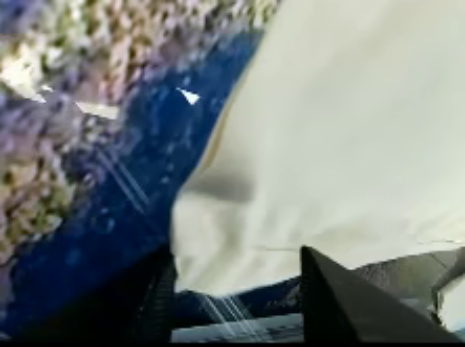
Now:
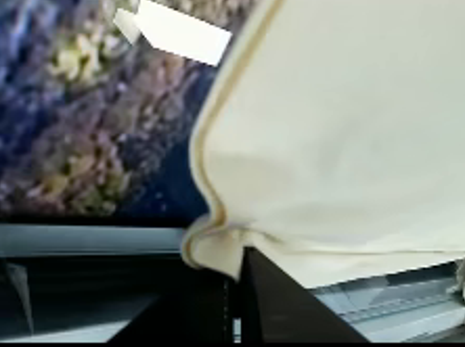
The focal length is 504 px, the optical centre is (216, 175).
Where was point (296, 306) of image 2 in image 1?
on the gripper
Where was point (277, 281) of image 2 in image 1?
on the gripper
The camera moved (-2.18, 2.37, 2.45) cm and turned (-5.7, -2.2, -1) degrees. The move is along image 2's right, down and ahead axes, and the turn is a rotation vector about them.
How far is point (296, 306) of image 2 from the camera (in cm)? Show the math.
Same point in image 1: it moves with the camera, so can't triangulate
Depth by eye ≈ 12.8 cm
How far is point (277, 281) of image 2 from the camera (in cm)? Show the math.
Same point in image 1: it moves with the camera, so can't triangulate
Depth by eye ≈ 14.1 cm
